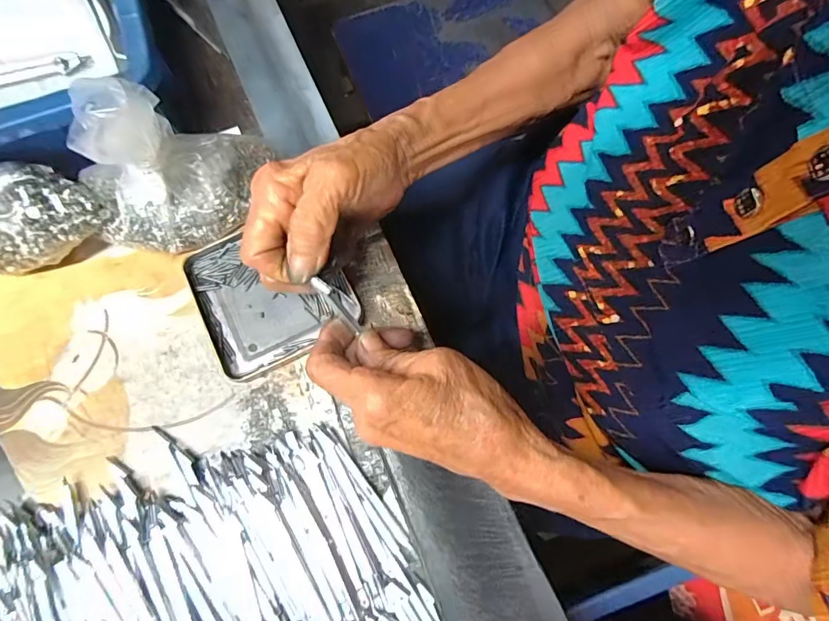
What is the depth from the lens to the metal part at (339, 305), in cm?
23.9
